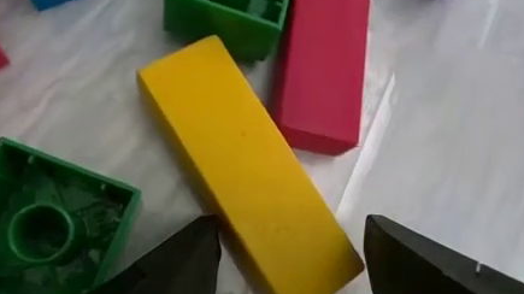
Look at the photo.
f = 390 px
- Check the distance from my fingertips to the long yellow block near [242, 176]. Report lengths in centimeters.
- 2.2 centimeters
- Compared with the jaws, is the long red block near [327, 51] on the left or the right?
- right
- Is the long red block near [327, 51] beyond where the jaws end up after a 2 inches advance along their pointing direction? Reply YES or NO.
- NO
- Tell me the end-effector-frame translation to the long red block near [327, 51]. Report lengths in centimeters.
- 1.3 centimeters right / 4.8 centimeters up / 2.6 centimeters forward
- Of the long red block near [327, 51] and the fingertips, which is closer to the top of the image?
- the long red block near [327, 51]
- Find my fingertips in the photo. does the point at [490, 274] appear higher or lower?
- lower
